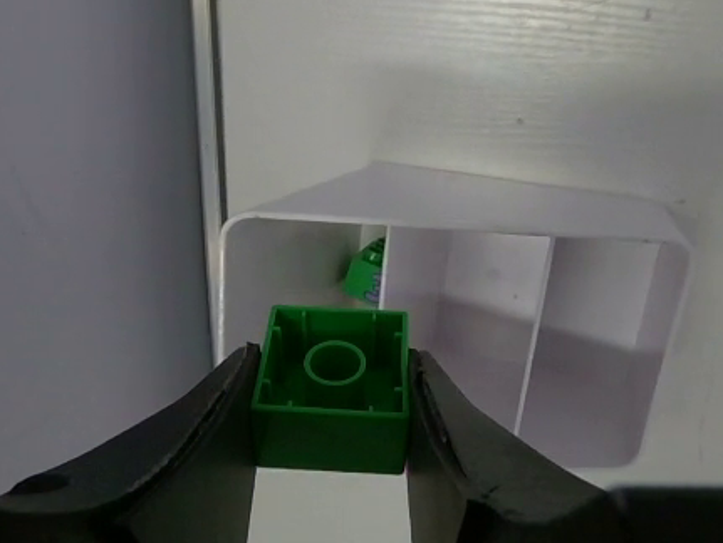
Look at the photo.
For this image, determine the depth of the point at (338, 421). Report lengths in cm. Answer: 13
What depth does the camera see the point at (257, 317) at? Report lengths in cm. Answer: 24
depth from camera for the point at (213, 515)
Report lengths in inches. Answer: 4
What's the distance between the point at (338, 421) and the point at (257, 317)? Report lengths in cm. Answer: 12
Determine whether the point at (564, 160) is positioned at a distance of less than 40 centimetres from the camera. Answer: Yes
